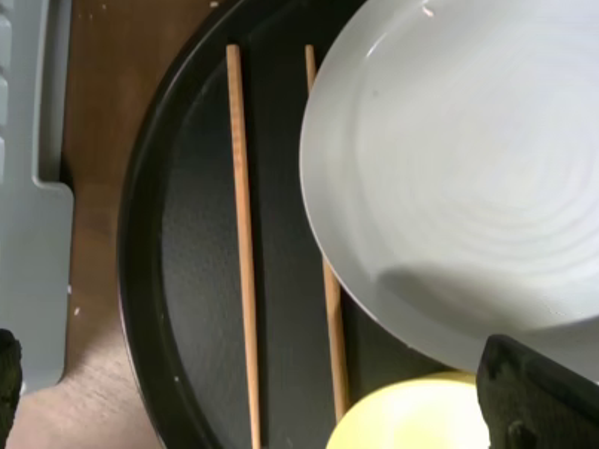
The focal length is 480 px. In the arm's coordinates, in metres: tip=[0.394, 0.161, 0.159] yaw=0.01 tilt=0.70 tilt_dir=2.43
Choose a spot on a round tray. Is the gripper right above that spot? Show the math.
Round tray: at (286, 12)
Spot straight below the gripper: (428, 258)
Gap right in the picture ~ -0.078 m
Gap up in the picture ~ 0.133 m
Picture right, in the arm's axes = (cos(yaw), sin(yaw)) = (cos(0.01), sin(0.01)) = (1.000, 0.010)
Picture up, in the arm's axes = (-sin(yaw), cos(yaw)) = (-0.010, 1.000)
Move = gap right * picture right + gap up * picture up = -0.078 * (1.000, 0.010) + 0.133 * (-0.010, 1.000) = (-0.079, 0.132) m
New position = tip + move = (0.394, 0.161) + (-0.079, 0.132) = (0.315, 0.293) m
Length of the move = sqrt((-0.079)**2 + 0.132**2) = 0.154 m
Lined up (within 0.02 m)? 0.154 >= 0.02, so no
